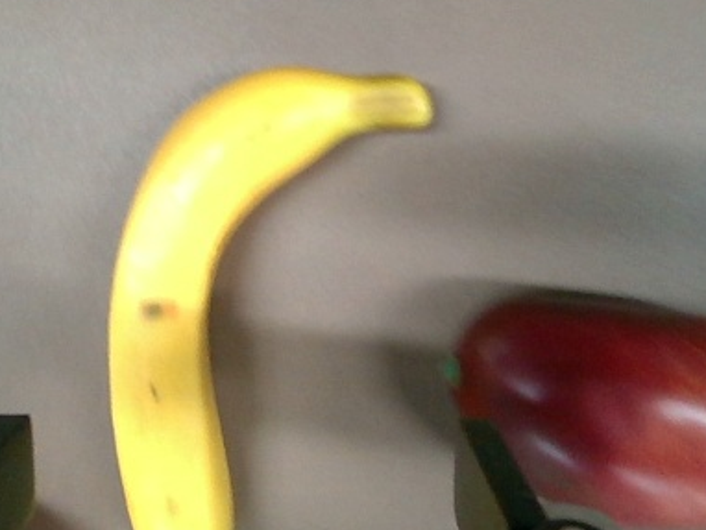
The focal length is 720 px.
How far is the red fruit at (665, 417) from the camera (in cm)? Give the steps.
Real size ≈ 6.1 cm
Endpoints: (653, 526), (678, 313)
Size in the image = √((678 − 653)² + (526 − 313)²) = 214 px
Depth = focal length × real size ÷ size in the image = 720 × 6.1 ÷ 214 = 20.5 cm
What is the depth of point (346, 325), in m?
0.258
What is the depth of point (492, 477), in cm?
12.5
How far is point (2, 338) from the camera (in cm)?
27.5
